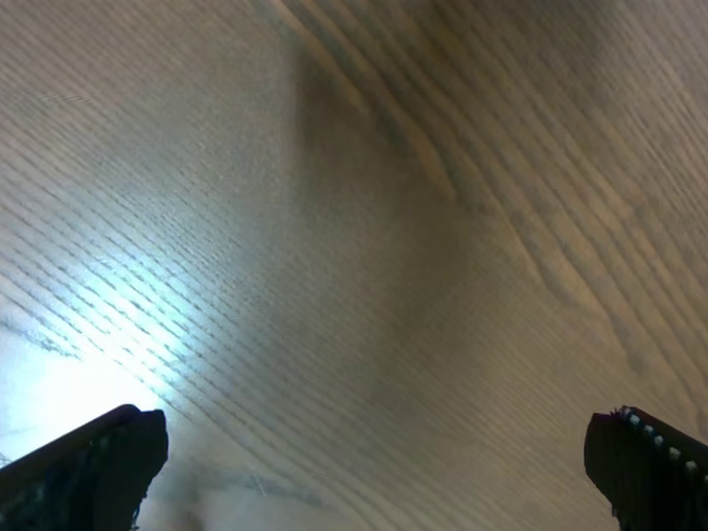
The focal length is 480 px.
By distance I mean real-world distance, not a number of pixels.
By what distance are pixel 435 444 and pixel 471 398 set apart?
0.035 meters

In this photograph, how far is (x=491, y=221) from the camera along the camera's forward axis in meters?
0.263

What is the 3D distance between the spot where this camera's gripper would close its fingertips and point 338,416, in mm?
185

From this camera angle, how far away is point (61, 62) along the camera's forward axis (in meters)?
0.213

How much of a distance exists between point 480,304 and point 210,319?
0.484ft

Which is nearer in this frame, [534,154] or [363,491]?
[534,154]

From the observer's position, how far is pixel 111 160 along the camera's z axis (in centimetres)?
22.5

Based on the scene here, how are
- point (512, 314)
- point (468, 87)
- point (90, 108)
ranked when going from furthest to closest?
point (512, 314)
point (468, 87)
point (90, 108)

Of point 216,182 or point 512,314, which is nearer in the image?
point 216,182

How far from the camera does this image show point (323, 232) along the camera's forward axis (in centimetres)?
24.8

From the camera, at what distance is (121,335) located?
0.242 meters

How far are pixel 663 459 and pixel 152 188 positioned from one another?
22.3 cm

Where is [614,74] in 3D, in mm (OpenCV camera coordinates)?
(144, -106, 256)

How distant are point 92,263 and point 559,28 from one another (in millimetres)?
264

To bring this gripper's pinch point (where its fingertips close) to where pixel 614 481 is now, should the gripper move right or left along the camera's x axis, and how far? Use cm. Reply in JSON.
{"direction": "right", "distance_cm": 4.7}

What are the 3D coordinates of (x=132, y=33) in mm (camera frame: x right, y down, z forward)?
(-97, -102, 215)

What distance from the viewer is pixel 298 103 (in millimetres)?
233

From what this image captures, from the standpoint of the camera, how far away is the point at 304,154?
9.38 inches

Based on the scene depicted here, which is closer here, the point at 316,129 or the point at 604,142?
the point at 316,129

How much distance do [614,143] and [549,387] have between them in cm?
15.1

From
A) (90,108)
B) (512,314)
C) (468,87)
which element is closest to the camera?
(90,108)

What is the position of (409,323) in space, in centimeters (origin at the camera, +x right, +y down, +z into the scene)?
(3.1, 3.3, 26.7)

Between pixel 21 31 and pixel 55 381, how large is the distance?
6.27 inches

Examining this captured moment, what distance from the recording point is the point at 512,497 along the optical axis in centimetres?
30.6

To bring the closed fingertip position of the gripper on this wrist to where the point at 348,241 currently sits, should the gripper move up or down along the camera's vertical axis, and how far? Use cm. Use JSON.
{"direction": "up", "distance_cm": 4.7}

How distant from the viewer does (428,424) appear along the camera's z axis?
283 mm

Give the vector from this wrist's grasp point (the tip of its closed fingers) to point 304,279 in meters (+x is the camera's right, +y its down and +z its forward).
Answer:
(-0.029, -0.027, 0.157)
